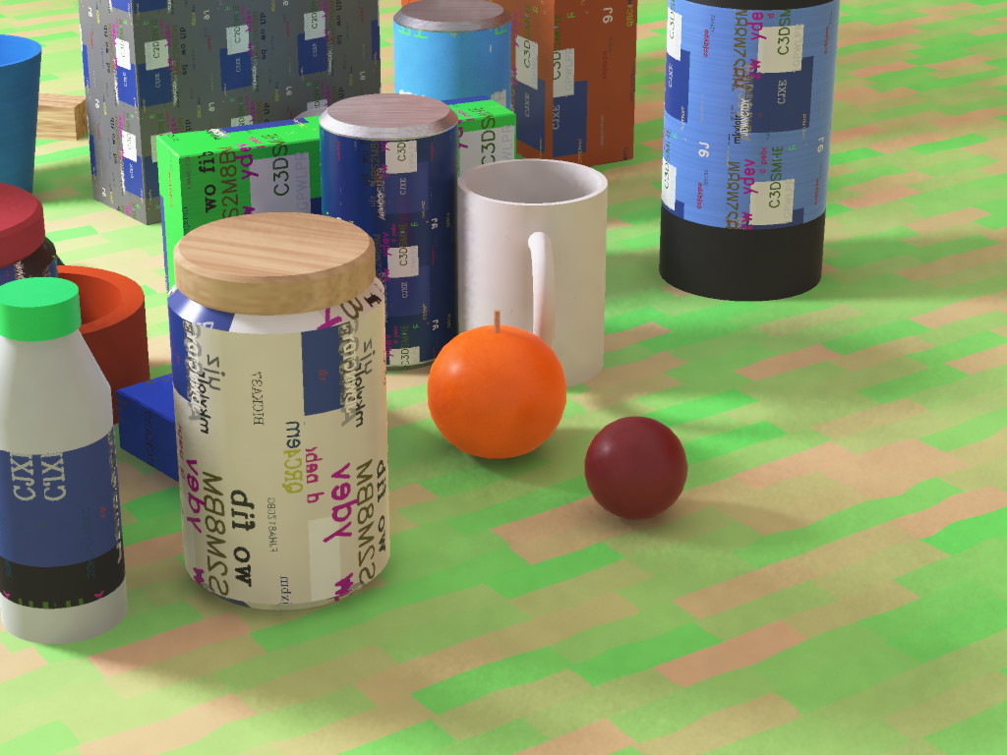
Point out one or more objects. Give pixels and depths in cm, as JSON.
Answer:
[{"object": "can", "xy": [401, 209], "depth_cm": 98.2}, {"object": "ball", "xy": [635, 467], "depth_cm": 85.0}]

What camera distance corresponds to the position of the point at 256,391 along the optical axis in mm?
762

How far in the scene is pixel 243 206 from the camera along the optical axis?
1049 mm

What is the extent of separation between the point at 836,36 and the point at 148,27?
380mm

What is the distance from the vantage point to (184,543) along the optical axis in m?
0.817

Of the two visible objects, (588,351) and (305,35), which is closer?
(588,351)

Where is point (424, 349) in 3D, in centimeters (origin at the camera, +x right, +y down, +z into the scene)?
(-3.8, -1.4, 101.4)

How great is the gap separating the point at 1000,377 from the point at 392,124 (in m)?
0.316

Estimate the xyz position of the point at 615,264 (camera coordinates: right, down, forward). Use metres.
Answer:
(0.061, -0.062, 1.154)

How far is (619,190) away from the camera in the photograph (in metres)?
1.274

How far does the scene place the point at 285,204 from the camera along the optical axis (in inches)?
41.67

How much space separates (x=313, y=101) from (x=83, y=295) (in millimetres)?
296

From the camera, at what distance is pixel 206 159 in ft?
3.383

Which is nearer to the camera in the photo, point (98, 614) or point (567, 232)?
point (98, 614)

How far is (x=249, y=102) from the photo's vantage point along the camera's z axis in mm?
1230

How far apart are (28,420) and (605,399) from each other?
0.325 metres

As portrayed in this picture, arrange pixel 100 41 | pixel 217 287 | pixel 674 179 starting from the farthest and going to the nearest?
pixel 100 41 > pixel 674 179 > pixel 217 287

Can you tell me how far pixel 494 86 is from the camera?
46.26 inches
